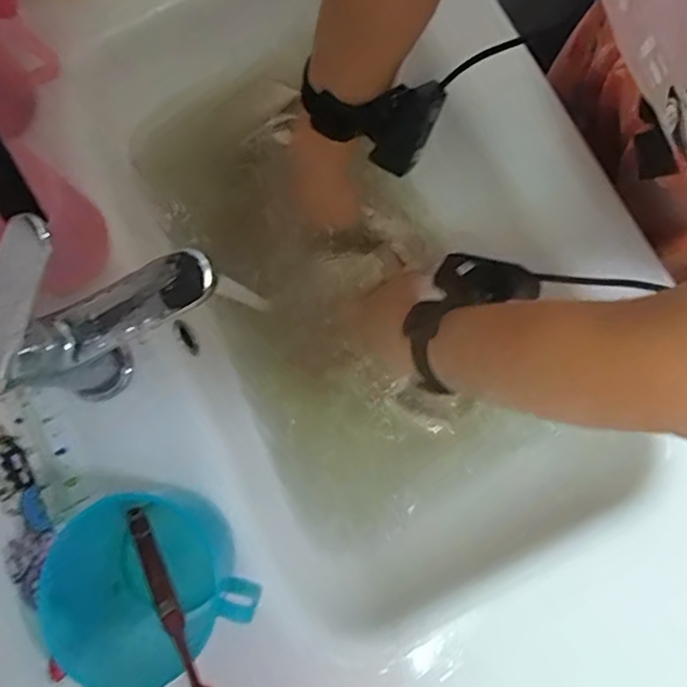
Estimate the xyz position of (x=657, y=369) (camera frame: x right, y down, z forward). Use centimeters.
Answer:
(12.5, 0.9, 25.9)

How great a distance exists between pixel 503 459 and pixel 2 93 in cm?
49.6

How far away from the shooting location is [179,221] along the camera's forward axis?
54.7 centimetres

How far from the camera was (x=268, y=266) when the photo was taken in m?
0.564

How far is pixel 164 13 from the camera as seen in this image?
51.6 centimetres

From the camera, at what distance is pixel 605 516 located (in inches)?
18.83

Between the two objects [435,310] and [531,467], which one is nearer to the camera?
[435,310]

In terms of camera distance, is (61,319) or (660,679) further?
(660,679)

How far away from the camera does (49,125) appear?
1.639 feet

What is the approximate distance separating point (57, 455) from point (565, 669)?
386mm

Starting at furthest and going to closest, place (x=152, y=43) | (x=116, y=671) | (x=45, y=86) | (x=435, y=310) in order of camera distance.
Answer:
(x=152, y=43) → (x=45, y=86) → (x=435, y=310) → (x=116, y=671)

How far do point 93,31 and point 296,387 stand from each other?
34.7cm

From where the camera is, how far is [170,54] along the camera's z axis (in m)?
0.539

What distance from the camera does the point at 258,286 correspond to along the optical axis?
566 millimetres

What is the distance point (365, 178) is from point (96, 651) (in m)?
0.408

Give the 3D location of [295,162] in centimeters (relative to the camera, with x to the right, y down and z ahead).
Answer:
(-4.2, -15.9, 53.4)

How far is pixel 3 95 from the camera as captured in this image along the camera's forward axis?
46.7 cm

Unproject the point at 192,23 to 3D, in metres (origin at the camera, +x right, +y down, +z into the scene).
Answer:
(-0.135, -0.286, 0.530)

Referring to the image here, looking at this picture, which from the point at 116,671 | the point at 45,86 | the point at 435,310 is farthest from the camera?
the point at 45,86

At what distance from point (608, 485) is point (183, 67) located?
49.7 centimetres

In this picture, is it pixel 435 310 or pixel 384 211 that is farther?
pixel 384 211

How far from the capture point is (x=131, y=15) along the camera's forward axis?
507 mm

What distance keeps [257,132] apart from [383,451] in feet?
1.007
